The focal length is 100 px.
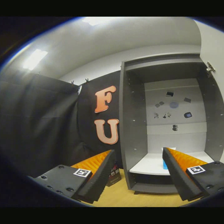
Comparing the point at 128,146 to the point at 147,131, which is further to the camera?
the point at 147,131

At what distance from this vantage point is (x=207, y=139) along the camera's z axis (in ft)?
1.229

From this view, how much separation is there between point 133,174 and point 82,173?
1.390ft

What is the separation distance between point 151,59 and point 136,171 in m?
0.612

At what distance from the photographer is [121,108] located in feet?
1.361

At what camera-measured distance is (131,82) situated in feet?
1.697

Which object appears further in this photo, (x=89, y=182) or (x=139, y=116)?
(x=139, y=116)

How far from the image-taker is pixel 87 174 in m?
0.075

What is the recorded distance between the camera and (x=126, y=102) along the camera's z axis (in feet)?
1.466

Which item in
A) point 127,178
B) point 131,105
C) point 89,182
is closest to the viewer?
point 89,182

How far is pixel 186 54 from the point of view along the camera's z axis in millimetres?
328

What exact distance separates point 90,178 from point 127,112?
1.272 ft

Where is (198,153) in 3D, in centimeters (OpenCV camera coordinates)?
(50.6, 29.7, 39.8)

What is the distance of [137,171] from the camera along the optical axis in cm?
35.5

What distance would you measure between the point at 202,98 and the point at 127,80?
0.518 meters

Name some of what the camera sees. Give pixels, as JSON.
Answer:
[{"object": "cabinet shelf", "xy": [147, 164]}]

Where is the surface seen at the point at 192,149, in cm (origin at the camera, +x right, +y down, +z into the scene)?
(49.8, 28.0, 45.6)

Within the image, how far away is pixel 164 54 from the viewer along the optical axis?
1.259 feet
